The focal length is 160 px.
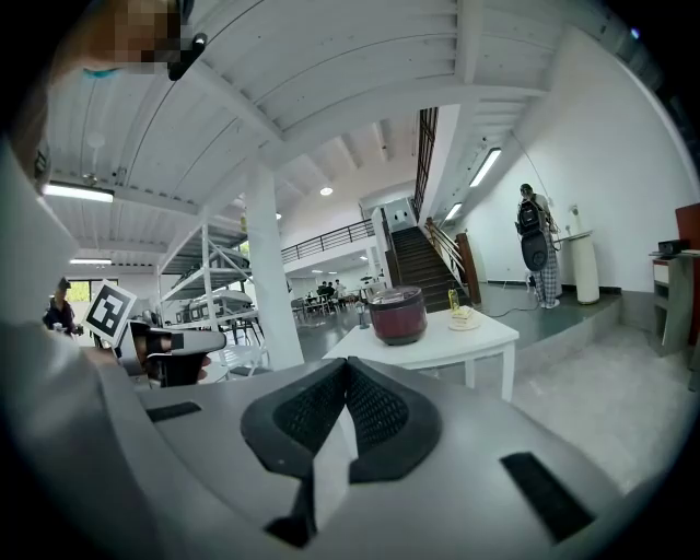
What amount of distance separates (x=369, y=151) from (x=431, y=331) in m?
8.054

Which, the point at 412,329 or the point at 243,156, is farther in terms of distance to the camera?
the point at 243,156

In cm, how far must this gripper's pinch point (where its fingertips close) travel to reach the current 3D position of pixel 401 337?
60.3

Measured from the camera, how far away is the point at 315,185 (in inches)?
299.89

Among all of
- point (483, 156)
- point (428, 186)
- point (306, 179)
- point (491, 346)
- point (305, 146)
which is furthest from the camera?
point (306, 179)

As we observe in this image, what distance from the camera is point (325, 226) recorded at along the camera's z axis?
7965 millimetres

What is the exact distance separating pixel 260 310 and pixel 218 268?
0.581m

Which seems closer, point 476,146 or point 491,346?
point 491,346

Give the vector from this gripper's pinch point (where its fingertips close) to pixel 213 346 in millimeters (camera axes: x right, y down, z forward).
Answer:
(-162, 34, 58)

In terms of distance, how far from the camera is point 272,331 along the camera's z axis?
1417 millimetres

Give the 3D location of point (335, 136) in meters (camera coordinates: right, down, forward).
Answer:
(-0.141, -1.487, 1.432)

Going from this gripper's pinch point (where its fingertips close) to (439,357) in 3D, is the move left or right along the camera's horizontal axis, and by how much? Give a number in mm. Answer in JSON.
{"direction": "right", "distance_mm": 324}

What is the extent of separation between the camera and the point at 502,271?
3141 millimetres

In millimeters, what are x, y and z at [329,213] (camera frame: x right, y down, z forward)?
(-937, -3138, 7884)

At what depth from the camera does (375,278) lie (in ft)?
21.898

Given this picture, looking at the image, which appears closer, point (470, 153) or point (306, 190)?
point (470, 153)

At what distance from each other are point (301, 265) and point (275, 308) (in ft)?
22.446

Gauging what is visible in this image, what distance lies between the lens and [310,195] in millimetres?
8138

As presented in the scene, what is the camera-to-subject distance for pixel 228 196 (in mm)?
1878

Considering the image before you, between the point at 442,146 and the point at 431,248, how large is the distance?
122.01 inches

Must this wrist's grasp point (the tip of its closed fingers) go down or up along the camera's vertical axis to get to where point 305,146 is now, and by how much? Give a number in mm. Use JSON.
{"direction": "up", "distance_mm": 1481}

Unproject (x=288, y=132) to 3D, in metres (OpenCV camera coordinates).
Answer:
(-0.665, -1.588, 1.418)

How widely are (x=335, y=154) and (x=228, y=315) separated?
7379 millimetres

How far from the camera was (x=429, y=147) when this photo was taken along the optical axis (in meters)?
2.747

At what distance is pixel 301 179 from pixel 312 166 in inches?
37.92

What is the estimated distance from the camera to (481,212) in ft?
11.085

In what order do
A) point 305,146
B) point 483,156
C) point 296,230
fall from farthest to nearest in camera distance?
point 296,230 → point 483,156 → point 305,146
